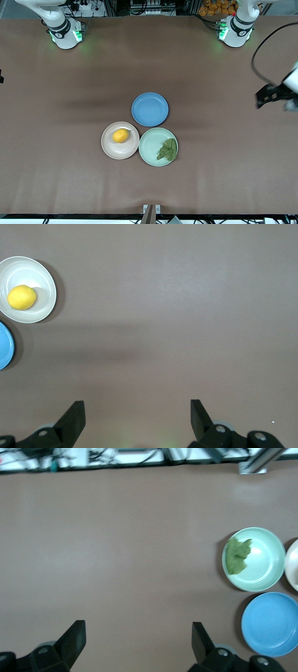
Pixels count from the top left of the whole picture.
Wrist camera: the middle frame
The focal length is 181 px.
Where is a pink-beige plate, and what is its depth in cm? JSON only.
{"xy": [28, 269], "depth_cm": 55.0}
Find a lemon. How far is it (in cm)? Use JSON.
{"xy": [21, 298], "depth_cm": 50.9}
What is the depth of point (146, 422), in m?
0.651
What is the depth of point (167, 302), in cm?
57.6
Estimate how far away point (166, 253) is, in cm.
54.9
